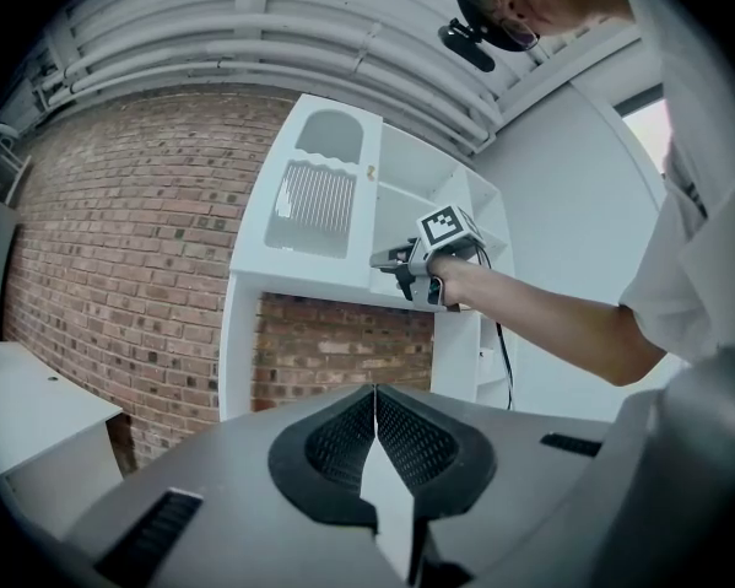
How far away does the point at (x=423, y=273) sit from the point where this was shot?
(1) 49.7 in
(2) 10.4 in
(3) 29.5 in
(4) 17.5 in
2
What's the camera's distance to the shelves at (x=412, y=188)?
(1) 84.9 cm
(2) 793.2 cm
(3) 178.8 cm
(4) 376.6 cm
1
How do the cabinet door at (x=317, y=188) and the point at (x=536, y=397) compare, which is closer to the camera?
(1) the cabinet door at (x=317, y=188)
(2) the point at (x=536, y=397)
1
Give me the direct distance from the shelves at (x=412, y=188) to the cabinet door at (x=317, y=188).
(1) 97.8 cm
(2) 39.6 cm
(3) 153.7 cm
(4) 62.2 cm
4
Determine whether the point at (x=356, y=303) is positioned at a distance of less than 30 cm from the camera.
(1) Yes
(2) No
2
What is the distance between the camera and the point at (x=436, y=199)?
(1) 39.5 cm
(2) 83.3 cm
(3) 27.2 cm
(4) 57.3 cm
2
